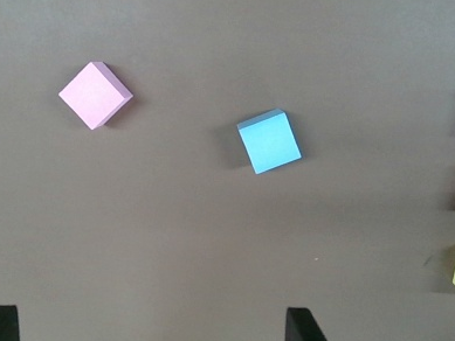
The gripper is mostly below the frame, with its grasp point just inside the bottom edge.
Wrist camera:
**whats the distance gripper tips -> the blue block @ [266, 134]**
0.421 meters.

**What is the remaining forward travel for the fingers to reach the pink block @ [95, 94]?**
0.412 meters.

**Identify whether the pink block @ [95, 94] is left or right of the gripper in the image.**
Left.

**How far do you have to raise or lower the gripper, in its own frame, to point straight at the pink block @ [95, 94]?**
0.112 meters up.

